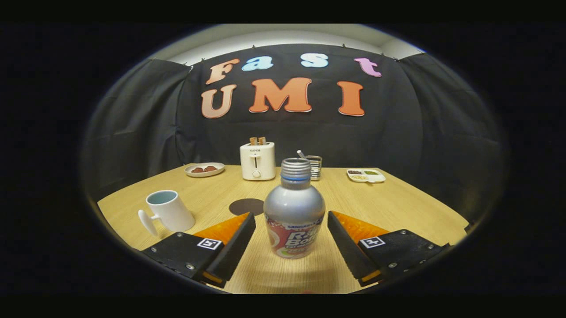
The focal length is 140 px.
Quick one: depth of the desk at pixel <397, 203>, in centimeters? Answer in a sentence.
The desk at pixel <397, 203> has a depth from the camera of 33.2 centimeters.

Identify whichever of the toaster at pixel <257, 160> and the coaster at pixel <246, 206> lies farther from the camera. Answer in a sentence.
Of the toaster at pixel <257, 160> and the coaster at pixel <246, 206>, the one with the larger depth is the toaster.

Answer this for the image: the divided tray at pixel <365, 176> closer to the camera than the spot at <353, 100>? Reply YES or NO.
YES

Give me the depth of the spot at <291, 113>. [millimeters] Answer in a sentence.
In camera coordinates, the spot at <291, 113> has a depth of 792 millimeters.

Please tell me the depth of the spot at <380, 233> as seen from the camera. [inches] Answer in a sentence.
The spot at <380, 233> lies at roughly 3.2 inches from the camera.

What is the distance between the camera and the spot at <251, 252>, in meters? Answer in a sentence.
From the lens, the spot at <251, 252> is about 0.198 meters away.

